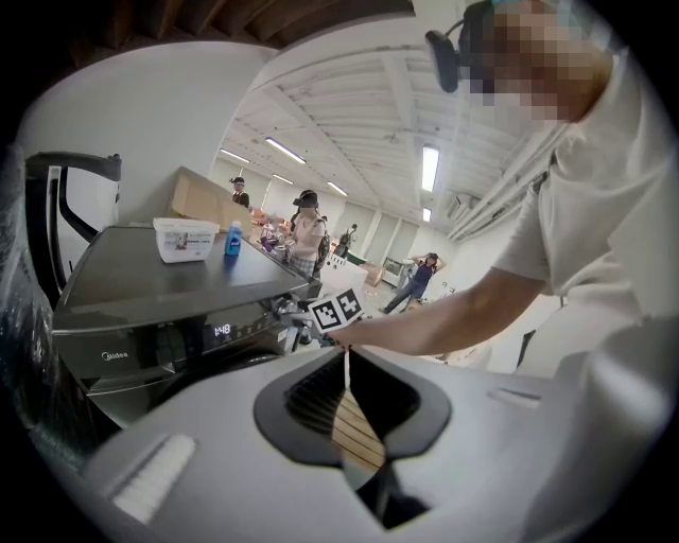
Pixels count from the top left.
Estimate the true distance between the spot at 230,365 and the spot at 419,149. -> ~2.61m
in the picture how much farther away the spot at 457,171 is than the spot at 268,353 -> ~1.52m
am i right that the spot at 419,149 is further from camera than the spot at 230,365
Write 1 for yes and 0 for no. -> 1
Tell me the distance from the viewpoint to the spot at 396,251. -> ~4.61m
Where along the depth axis is the spot at 360,200, counting from the camera? -> ~4.71m
What's the depth to the spot at 408,225? -> ~4.45m
Please determine how far apart the spot at 268,353 and the spot at 360,200 are. -> ~4.97m
